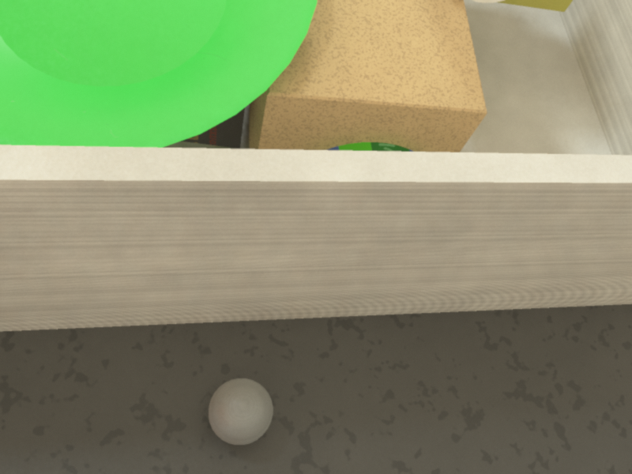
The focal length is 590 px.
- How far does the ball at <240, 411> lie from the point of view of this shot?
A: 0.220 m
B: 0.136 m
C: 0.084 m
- A
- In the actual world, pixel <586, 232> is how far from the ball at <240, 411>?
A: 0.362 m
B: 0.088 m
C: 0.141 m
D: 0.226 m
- C
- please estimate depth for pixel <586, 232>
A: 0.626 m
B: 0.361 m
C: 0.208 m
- C
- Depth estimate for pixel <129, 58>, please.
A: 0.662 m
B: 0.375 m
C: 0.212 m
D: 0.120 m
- C
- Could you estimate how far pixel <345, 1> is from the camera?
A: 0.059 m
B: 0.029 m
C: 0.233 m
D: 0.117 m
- C
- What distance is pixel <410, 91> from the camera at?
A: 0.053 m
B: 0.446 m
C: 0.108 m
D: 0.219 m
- D
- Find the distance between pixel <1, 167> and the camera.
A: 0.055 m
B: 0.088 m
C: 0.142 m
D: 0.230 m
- C
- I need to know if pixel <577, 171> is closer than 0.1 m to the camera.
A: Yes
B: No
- B
